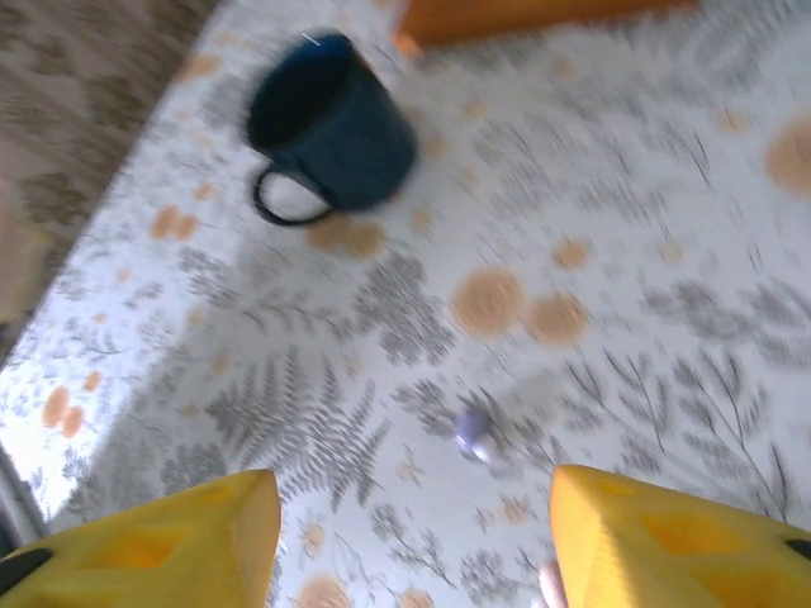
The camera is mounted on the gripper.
Give your best guess for how wide the dark blue mug is. No need to be exact.
=> 10 cm
Tell me the distance between the camera and the dark blue mug. No need to be exact.
=> 28 cm
